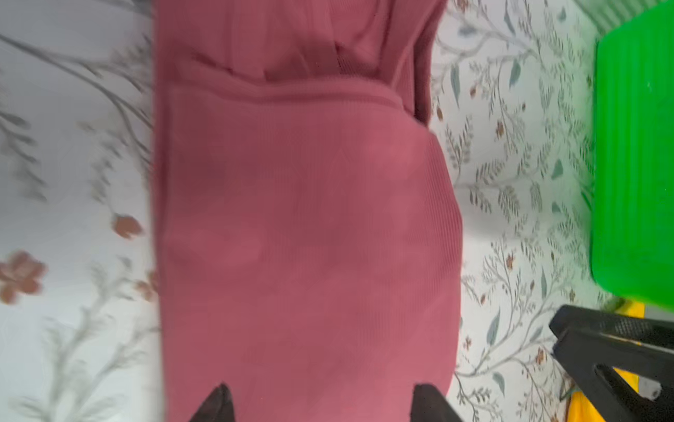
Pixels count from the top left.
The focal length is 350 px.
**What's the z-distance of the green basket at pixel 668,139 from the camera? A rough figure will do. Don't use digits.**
Fourteen inches

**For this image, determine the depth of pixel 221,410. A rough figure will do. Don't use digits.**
Three inches

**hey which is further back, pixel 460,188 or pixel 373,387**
Pixel 460,188

